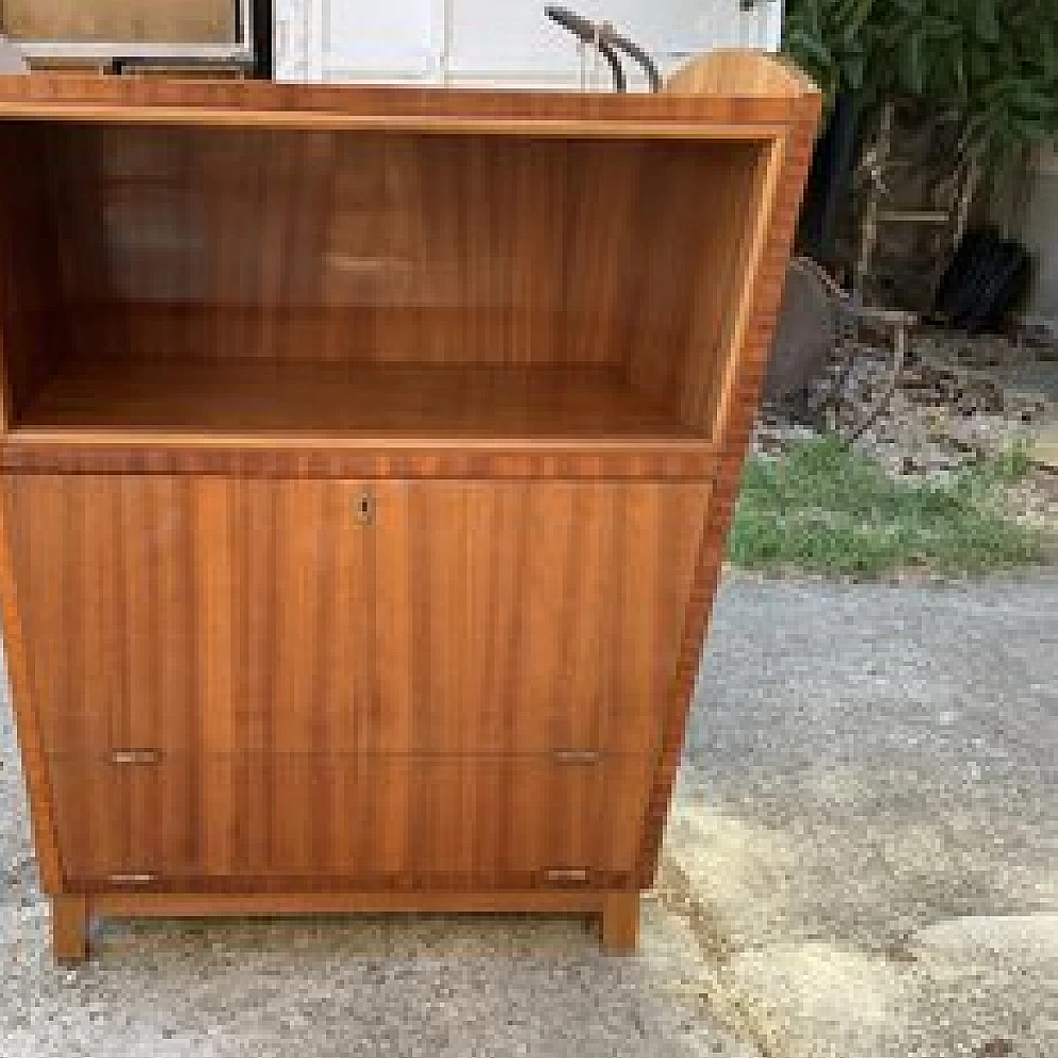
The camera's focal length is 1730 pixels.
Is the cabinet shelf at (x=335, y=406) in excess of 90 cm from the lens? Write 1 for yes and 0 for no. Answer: 1
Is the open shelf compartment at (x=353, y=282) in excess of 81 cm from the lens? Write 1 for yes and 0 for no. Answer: 1
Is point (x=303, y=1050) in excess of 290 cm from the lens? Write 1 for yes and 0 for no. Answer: 0
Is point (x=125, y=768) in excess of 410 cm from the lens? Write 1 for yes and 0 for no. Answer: 0
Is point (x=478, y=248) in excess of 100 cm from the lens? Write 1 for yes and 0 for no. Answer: 1
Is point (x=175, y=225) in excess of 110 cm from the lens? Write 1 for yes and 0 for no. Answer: 1
